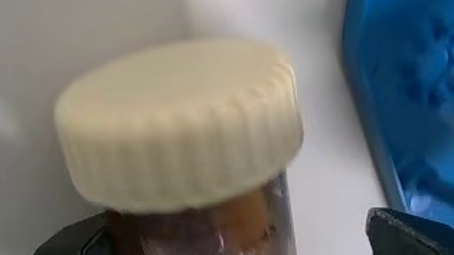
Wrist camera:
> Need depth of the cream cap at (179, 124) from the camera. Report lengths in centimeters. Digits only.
7.6
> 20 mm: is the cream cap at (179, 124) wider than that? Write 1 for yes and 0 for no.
1
